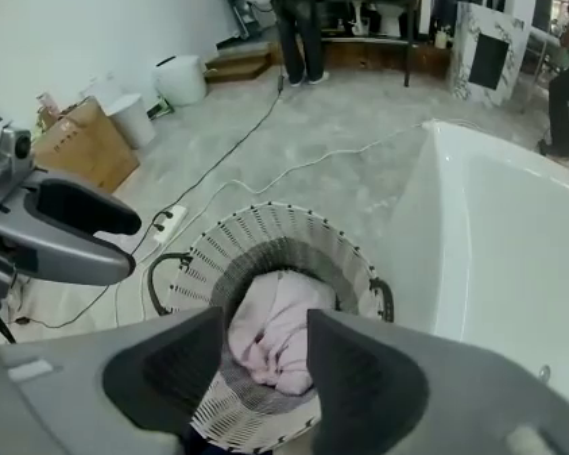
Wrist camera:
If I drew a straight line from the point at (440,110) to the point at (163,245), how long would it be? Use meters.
2.082 meters.

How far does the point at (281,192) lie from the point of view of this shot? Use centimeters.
101.0 centimeters.

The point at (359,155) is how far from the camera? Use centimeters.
107.3 centimeters.

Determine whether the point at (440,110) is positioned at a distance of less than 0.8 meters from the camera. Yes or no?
No.

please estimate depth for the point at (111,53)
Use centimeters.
117.5 centimeters.

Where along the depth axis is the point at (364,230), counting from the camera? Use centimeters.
84.1 centimeters.

